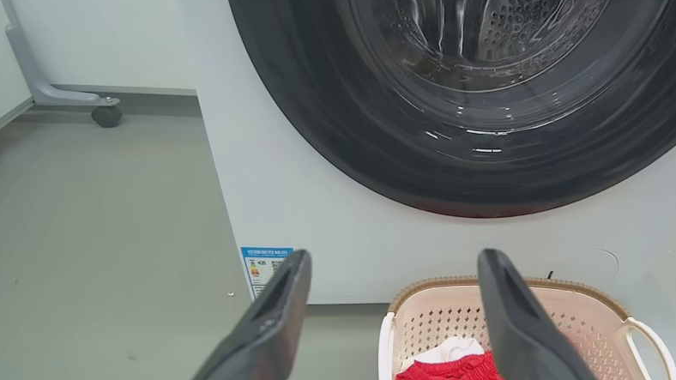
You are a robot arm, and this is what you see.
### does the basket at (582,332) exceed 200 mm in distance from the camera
Yep

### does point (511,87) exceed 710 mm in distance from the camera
Nope

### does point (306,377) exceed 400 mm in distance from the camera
Yep

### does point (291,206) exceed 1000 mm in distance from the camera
Nope

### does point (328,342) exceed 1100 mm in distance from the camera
Nope

